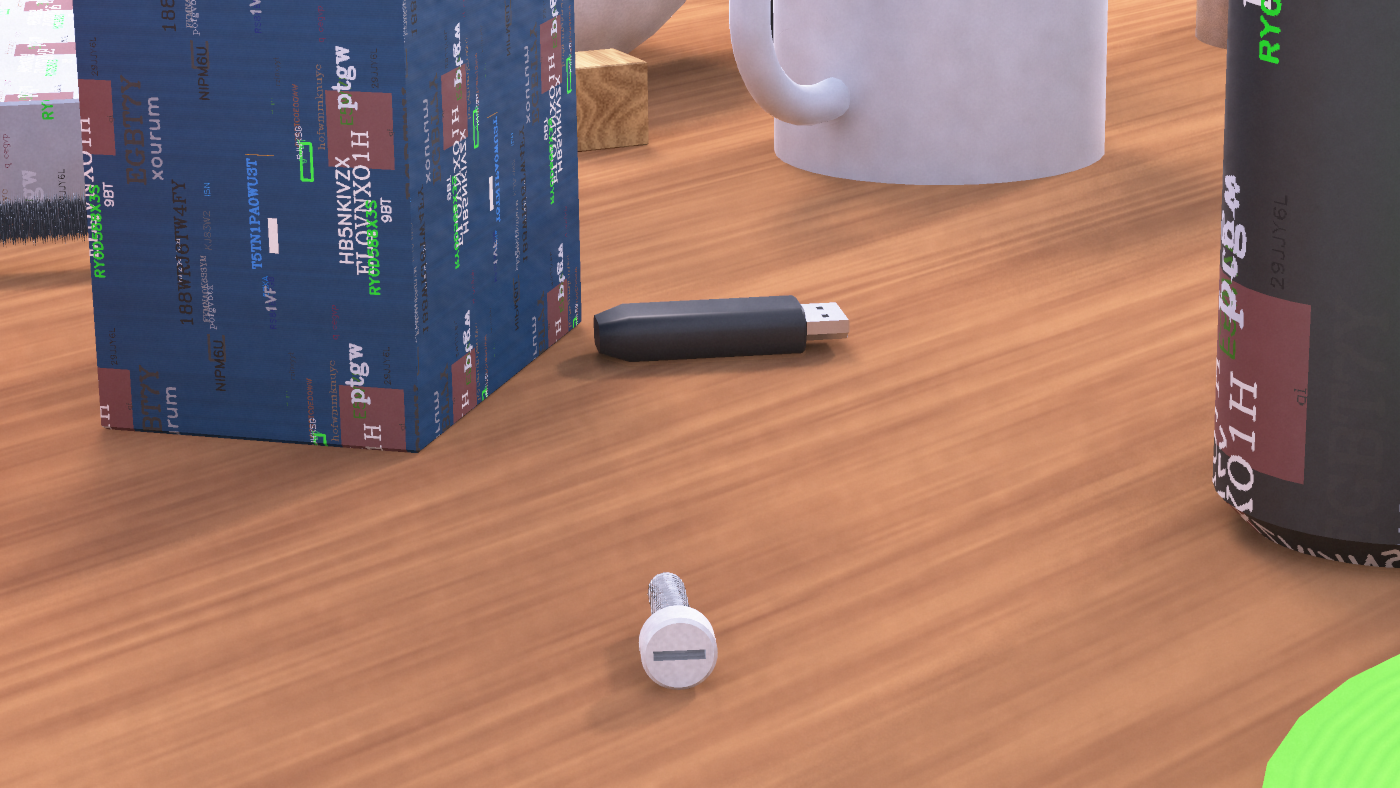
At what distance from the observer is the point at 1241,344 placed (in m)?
0.531

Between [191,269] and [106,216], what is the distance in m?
0.019

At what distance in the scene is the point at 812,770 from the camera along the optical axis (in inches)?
17.74

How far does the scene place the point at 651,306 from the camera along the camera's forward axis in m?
0.657

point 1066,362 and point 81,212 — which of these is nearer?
point 1066,362

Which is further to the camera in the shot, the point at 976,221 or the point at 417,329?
the point at 976,221

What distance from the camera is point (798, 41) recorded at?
2.673 feet

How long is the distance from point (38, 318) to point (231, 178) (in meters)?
0.118

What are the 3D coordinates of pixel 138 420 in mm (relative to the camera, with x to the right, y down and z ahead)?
(-106, 5, 609)

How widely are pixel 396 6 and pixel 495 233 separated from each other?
67 millimetres

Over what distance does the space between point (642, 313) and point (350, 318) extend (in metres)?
0.080

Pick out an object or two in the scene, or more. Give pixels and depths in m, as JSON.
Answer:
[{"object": "plug", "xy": [715, 328], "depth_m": 0.650}, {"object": "bolt", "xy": [675, 637], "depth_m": 0.477}]

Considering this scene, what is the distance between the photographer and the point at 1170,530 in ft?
1.796

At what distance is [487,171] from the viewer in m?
0.618

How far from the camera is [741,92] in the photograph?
0.921 m

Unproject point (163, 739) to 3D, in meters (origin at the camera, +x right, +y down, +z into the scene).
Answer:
(-0.077, 0.050, 0.465)

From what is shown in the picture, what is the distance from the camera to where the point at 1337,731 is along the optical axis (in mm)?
421

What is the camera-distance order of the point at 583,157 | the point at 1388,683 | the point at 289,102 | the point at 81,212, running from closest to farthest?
1. the point at 1388,683
2. the point at 289,102
3. the point at 81,212
4. the point at 583,157
